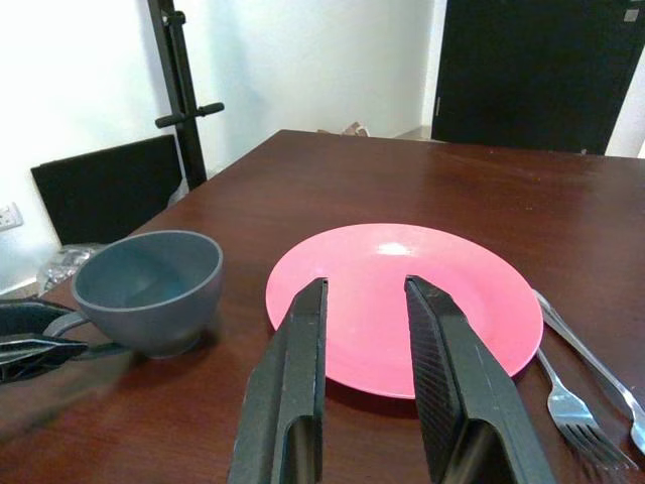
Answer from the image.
### Distance between the fork at [573, 404] and the surface at [612, 294] please
0.151 meters.

### What's the camera's distance to the surface at [449, 223]?
0.478 meters.

### The surface at [274, 313] further away than the fork at [573, 404]?
Yes.

### How far are the cup at [149, 287] and the surface at [274, 313] from each other?
0.102 meters.

### If I'm looking through this camera, how far away is the cup at [149, 287]?
0.317 meters.

### Relative to the camera, is the surface at [241, 438] farther off than the surface at [610, 282]?
No.

### In three-dimensional space, how far apart are the surface at [610, 282] and the surface at [241, 438]?
0.420 meters.

